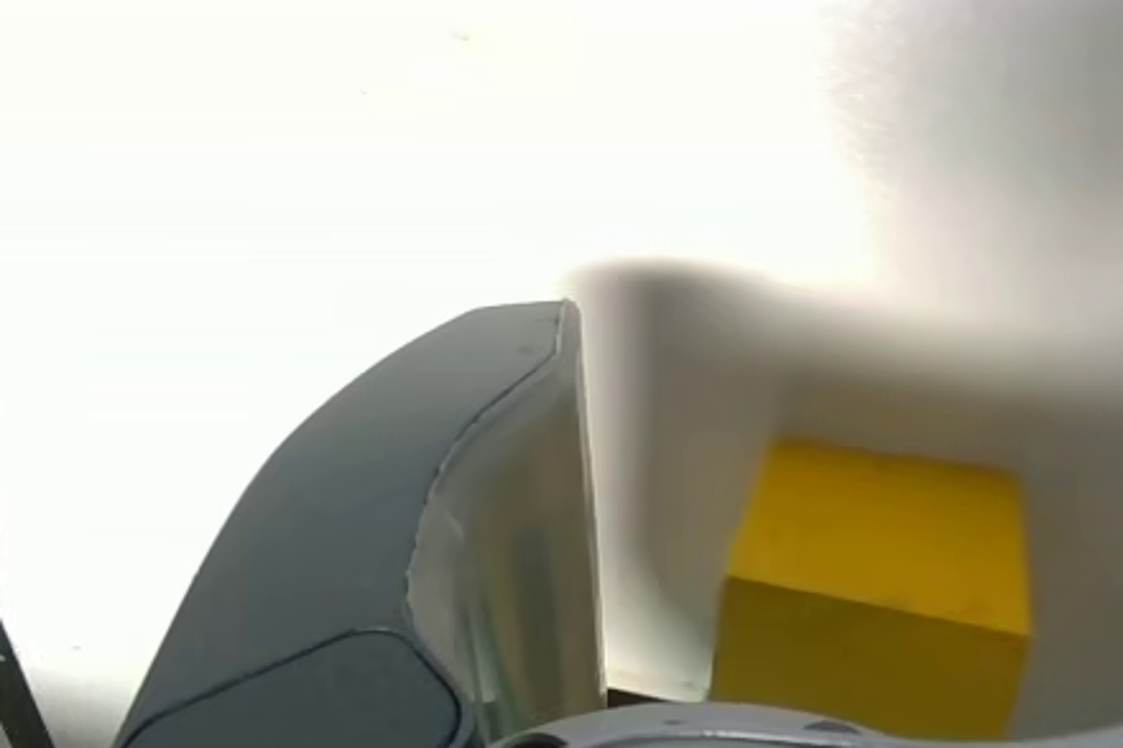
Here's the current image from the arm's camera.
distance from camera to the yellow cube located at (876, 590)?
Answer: Around 13.2 cm.
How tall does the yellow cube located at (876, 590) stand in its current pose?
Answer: Around 4.3 cm.
